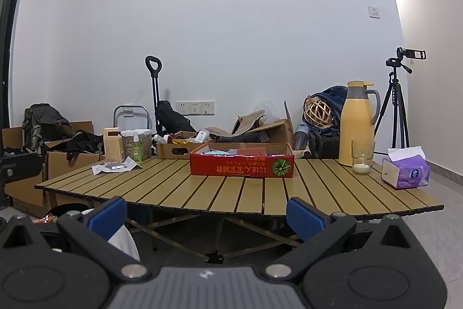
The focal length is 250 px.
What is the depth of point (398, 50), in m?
1.006
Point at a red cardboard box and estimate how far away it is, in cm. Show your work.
Pixel: (279, 165)
Edge pixels: (189, 159), (293, 160)
Span in pixels = √((293 - 189)² + (160 - 159)²) = 104 px
Actual span ≈ 32.4 cm
Distance = focal length × actual span / span in pixels = 250 × 32.4 / 104 = 77.9 cm
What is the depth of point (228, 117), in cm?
158.9
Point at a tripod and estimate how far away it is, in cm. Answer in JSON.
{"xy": [395, 89], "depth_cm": 105.1}
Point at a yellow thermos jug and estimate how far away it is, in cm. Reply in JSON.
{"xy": [358, 117], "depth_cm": 75.1}
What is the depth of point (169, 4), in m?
1.560
